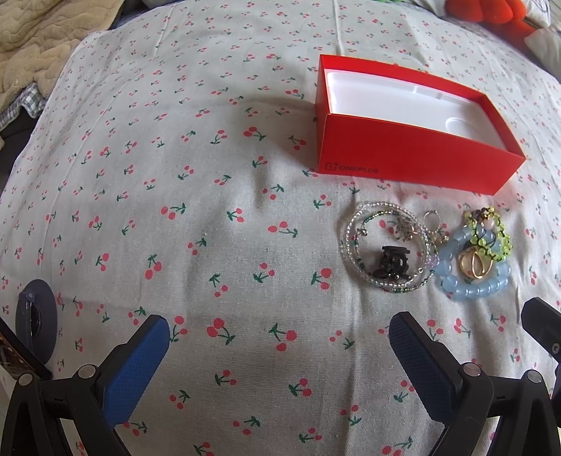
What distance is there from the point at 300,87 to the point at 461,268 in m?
0.227

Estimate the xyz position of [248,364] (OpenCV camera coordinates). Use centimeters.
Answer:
(-1.8, 7.1, 13.1)

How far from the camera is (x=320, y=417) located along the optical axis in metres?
0.114

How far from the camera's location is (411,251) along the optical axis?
0.536 ft

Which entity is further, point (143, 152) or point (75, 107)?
point (75, 107)

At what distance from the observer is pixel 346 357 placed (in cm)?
13.0

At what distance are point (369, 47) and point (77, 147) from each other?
413 millimetres

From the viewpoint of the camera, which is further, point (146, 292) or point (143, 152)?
point (143, 152)

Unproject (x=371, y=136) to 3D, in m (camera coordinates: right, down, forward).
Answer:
(0.060, -0.065, 0.154)

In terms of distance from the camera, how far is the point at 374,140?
15.7cm

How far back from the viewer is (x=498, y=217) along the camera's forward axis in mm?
164

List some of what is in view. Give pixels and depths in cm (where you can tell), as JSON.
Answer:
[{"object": "yellow-green bead bracelet", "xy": [498, 241]}, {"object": "clear beaded bracelet", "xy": [351, 241]}, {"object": "small black clip", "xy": [394, 261], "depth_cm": 14.8}, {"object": "beige blanket", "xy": [35, 42]}, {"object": "open red box", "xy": [414, 161], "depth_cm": 16.8}, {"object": "blue bead bracelet", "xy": [473, 295]}]

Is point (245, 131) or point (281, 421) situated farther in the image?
point (245, 131)

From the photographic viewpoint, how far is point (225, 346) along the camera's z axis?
0.136 m

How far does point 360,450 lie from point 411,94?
275 millimetres

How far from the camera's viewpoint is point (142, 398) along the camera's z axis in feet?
0.390

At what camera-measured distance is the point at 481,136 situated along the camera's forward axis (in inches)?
6.73

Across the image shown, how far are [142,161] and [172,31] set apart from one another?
0.330 metres
